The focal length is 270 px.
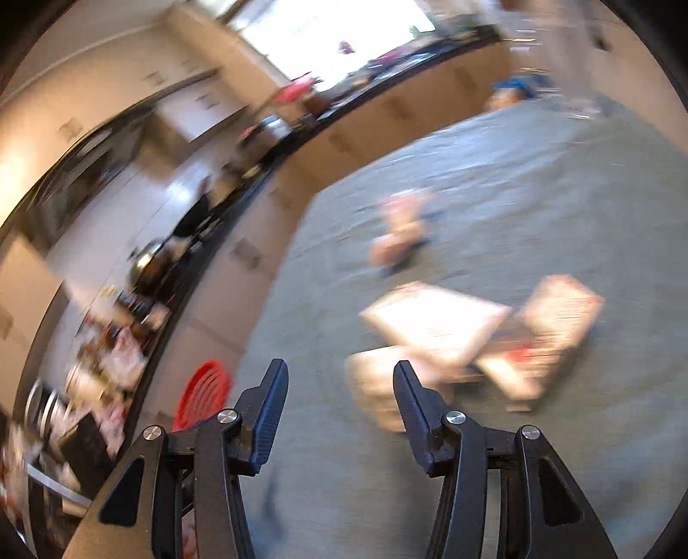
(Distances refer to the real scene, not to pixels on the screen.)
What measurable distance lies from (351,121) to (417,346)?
141.6cm

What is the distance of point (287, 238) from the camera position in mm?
1334

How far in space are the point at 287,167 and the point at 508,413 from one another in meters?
1.612

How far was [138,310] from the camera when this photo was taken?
0.822 meters

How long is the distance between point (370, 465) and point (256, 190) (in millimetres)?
1329

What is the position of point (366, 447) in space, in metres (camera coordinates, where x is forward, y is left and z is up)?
(0.183, -0.021, -0.118)

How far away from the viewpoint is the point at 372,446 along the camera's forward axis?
18.0 centimetres

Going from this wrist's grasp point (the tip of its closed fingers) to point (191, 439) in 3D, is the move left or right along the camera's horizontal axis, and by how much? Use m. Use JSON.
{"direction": "left", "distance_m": 0.049}

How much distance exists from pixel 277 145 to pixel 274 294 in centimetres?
137.5

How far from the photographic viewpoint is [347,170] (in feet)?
4.783

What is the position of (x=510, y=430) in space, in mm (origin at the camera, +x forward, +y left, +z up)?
(125, -107, -84)

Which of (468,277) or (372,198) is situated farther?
(372,198)

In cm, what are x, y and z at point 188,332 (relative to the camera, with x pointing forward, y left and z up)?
(84.5, 54.9, -12.8)

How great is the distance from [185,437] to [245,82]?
229.3cm

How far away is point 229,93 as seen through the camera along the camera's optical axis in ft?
4.762

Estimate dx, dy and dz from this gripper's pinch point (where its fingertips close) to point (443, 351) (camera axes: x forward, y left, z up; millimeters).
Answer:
(22, -63, 3)

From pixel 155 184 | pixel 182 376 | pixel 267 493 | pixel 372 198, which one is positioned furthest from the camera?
pixel 155 184

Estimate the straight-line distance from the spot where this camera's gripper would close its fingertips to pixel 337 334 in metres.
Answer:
0.152

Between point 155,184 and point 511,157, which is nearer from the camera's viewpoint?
point 511,157

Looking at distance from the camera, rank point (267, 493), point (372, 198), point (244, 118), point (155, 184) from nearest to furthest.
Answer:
point (267, 493), point (372, 198), point (155, 184), point (244, 118)

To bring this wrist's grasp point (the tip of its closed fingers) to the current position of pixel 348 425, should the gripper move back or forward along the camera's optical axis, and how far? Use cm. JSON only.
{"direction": "forward", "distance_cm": 7.6}

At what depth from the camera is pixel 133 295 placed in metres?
0.901

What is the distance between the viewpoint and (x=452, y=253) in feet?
0.792

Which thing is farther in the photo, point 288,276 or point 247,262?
point 247,262

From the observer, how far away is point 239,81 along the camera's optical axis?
1433 mm

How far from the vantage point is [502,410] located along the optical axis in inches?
5.37

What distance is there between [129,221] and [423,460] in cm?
168.2
